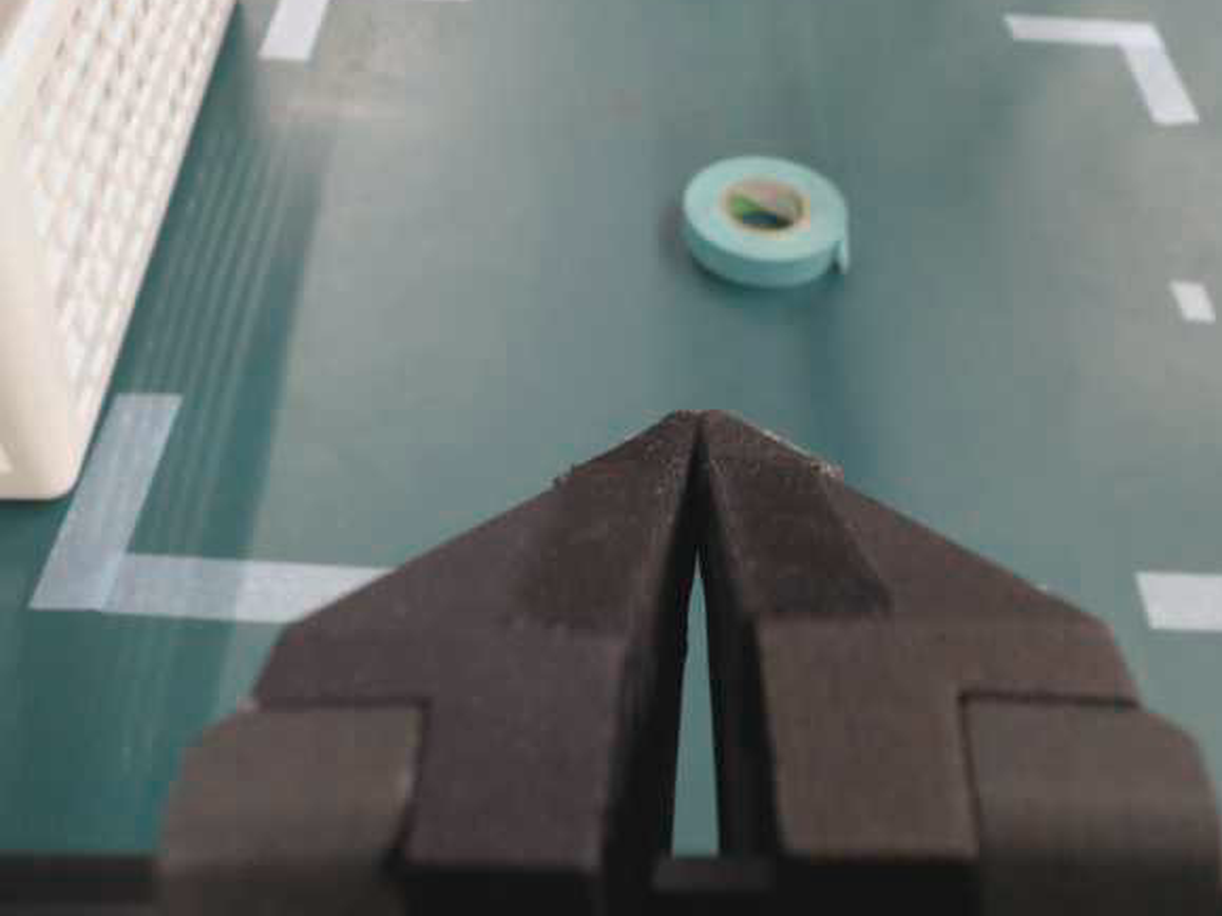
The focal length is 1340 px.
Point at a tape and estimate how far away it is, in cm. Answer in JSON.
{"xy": [767, 220], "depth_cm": 43.9}
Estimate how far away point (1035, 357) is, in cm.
41.0
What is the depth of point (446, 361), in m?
0.388
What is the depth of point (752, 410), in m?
0.385
